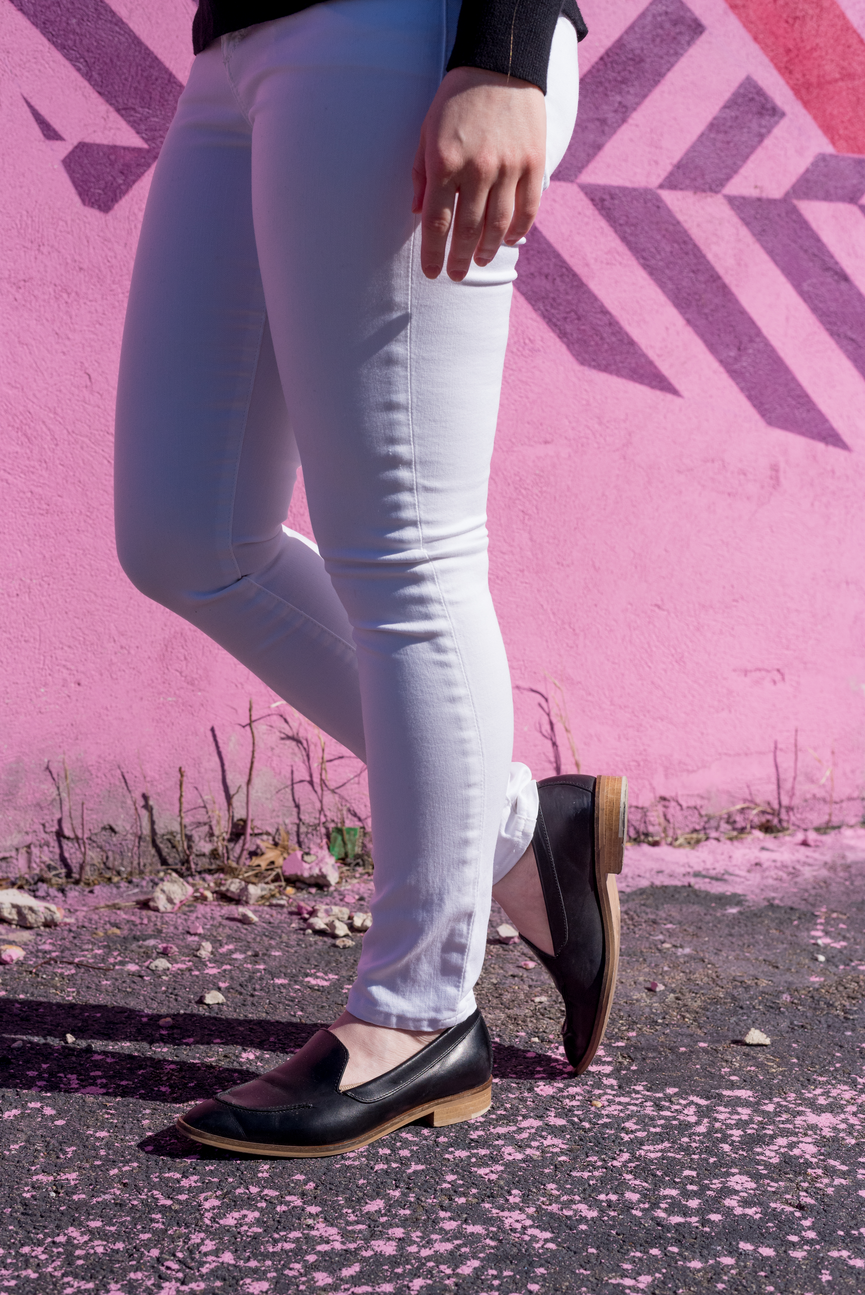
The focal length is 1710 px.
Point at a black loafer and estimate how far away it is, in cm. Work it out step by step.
Pixel: (349, 1112)
Opposite edges: (180, 1131), (491, 1069)
Size in the image = sqrt((491 - 180)^2 + (1131 - 1069)^2) = 317 px
True size ≈ 26.0 cm
Depth = focal length * true size / size in the image = 1710 * 26.0 / 317 = 140.3 cm
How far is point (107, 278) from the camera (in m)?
2.06
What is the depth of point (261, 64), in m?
1.33
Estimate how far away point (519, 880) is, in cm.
156.3
